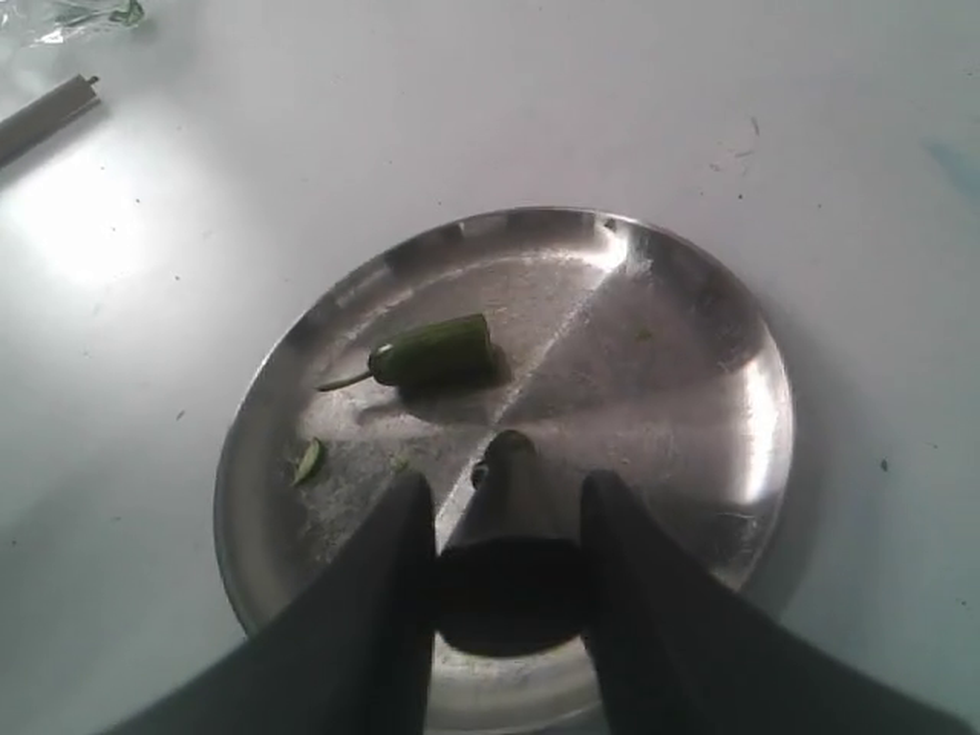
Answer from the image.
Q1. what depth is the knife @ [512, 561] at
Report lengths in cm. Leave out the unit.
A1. 10.7

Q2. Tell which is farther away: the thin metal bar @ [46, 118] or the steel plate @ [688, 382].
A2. thin metal bar

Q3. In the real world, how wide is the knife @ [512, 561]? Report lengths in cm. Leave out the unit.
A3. 2.3

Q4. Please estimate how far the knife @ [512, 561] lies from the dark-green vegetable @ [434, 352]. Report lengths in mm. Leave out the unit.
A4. 241

